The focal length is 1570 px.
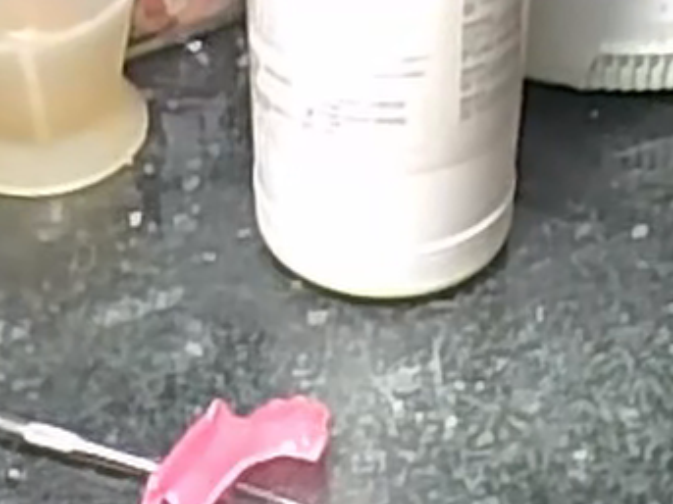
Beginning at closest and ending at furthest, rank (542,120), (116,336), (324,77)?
(324,77)
(116,336)
(542,120)

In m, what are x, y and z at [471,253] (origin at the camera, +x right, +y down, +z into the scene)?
(0.034, 0.000, 0.393)

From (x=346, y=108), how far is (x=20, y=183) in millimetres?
117

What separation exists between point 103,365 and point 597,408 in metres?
0.120

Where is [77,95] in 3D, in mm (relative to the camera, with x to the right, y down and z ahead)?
(-69, -42, 433)

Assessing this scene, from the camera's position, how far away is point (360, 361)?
386 millimetres

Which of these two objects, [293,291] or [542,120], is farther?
[542,120]

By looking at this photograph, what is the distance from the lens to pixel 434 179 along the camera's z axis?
370mm

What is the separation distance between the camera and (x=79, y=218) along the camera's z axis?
1.402ft

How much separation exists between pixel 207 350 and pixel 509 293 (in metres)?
0.079

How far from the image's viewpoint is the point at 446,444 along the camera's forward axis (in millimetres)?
367

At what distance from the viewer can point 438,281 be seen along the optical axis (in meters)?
0.388

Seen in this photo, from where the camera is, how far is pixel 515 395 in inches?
14.85

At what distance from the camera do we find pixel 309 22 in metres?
0.352

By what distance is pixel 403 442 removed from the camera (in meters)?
0.367

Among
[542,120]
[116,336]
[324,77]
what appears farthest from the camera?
[542,120]

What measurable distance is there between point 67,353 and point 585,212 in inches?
5.65

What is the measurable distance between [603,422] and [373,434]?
55 mm

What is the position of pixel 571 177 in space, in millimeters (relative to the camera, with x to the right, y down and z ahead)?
(67, -21, 440)

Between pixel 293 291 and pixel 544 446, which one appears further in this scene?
pixel 293 291

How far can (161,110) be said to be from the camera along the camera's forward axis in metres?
0.462

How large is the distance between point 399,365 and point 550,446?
0.044m

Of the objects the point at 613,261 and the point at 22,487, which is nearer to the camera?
the point at 22,487
